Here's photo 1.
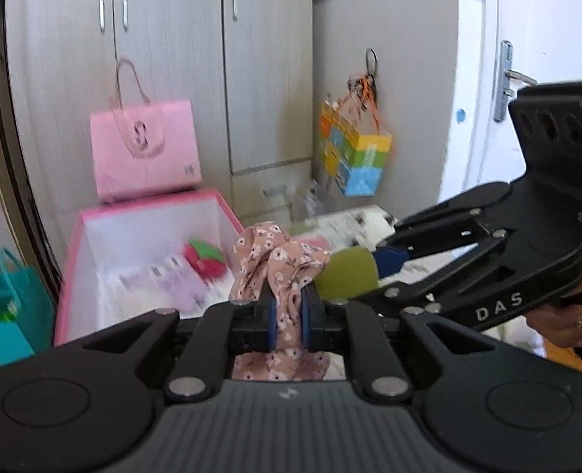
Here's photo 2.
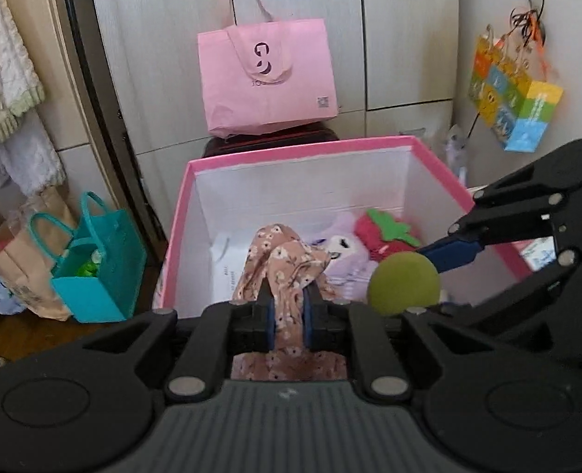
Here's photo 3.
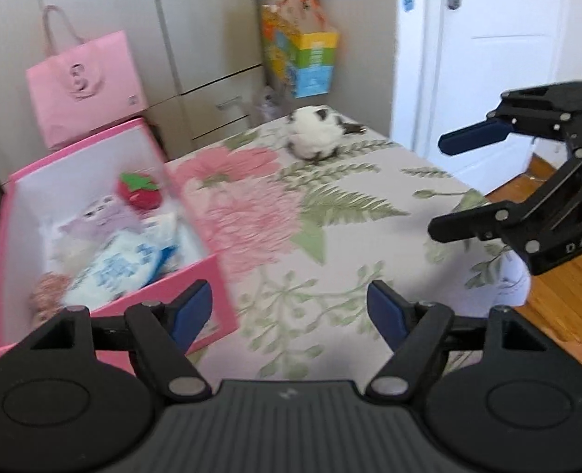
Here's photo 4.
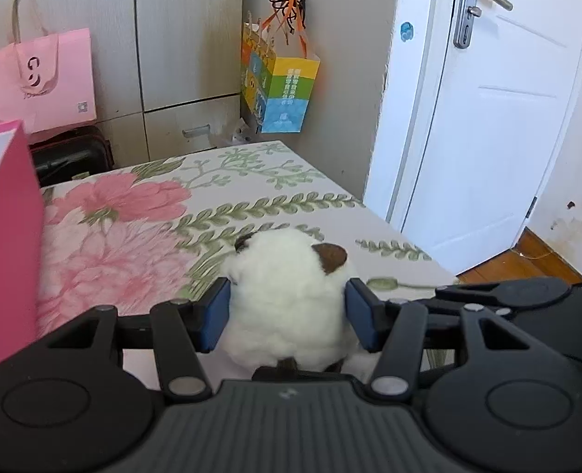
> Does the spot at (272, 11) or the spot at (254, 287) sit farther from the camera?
The spot at (272, 11)
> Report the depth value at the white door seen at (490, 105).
710 mm
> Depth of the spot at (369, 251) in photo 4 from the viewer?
319 mm
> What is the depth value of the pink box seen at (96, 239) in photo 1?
431 mm
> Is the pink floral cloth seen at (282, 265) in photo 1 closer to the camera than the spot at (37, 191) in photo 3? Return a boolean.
True
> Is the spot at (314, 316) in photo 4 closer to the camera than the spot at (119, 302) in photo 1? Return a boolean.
True
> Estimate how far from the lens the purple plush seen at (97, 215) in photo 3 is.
383 mm
